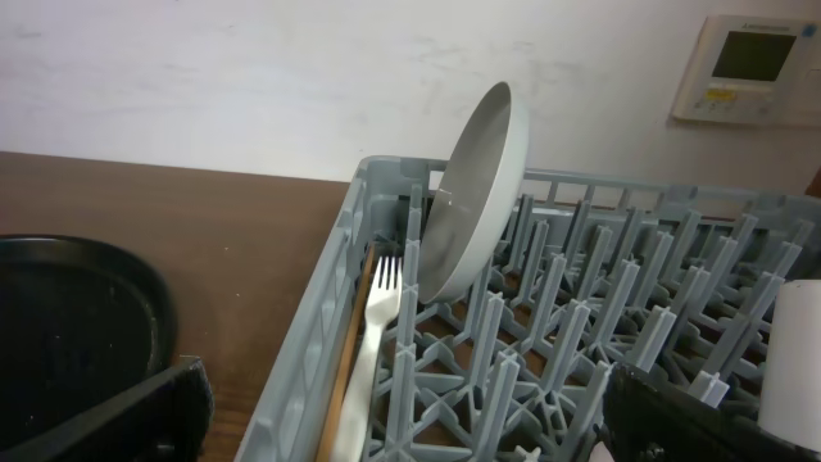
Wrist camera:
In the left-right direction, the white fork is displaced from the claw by 16mm to the left.
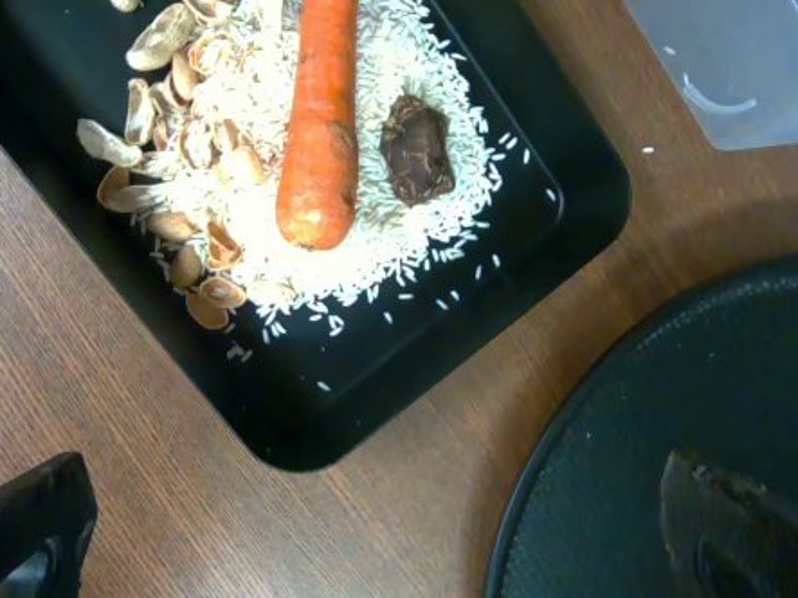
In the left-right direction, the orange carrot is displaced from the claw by 23mm to the left.
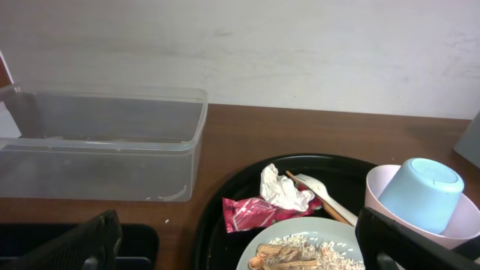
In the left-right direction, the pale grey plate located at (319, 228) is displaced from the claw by 93mm to the right.
